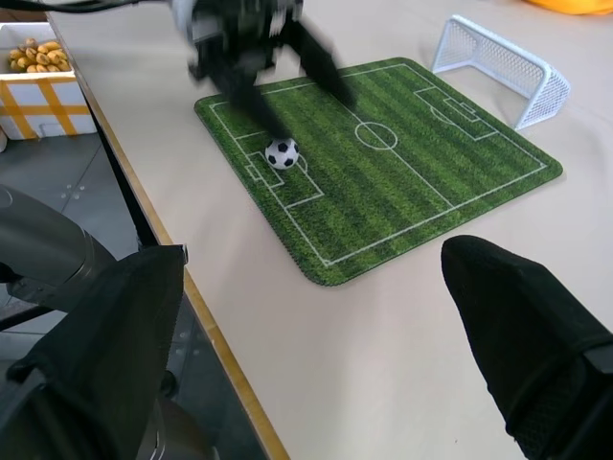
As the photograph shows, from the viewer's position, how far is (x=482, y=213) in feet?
0.860

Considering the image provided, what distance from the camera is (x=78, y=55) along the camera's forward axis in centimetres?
35.3

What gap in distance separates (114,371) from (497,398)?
76 mm

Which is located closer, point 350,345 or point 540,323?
point 540,323

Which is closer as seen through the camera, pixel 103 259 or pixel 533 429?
pixel 533 429

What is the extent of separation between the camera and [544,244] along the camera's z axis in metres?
0.248

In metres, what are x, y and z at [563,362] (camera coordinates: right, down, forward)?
(0.043, 0.022, 0.061)

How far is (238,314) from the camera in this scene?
19.8 cm

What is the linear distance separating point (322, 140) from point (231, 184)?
8.5 centimetres

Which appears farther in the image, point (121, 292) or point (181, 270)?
point (181, 270)

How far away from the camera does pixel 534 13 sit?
55.3 cm

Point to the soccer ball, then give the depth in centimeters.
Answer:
(283, 154), 26.0 centimeters

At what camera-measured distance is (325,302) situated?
0.677 feet

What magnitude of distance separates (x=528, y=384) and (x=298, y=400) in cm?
12.3

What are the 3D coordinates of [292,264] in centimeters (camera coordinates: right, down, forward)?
(-0.4, 2.2, 22.1)

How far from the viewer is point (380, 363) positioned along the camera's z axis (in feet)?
0.611

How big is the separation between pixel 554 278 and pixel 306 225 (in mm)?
174

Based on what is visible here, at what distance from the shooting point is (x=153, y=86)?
331 millimetres
